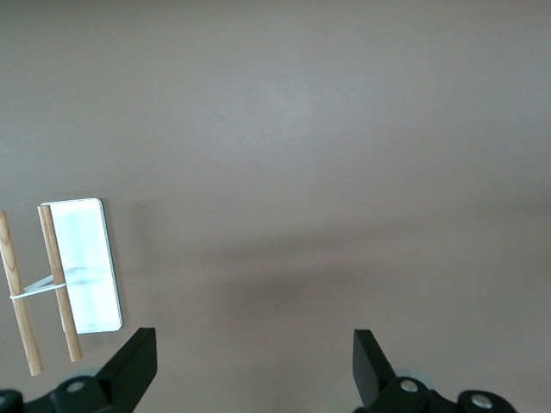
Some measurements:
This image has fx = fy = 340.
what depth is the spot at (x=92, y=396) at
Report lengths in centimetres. 9.9 centimetres.
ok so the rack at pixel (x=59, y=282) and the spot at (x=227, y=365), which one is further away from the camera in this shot The spot at (x=227, y=365).
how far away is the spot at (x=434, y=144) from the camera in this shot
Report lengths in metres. 0.538 metres.
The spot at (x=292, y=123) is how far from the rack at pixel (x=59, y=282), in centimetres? 42.8 centimetres.
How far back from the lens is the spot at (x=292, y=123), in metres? 0.543 metres.
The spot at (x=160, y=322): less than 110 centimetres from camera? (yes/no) Yes.
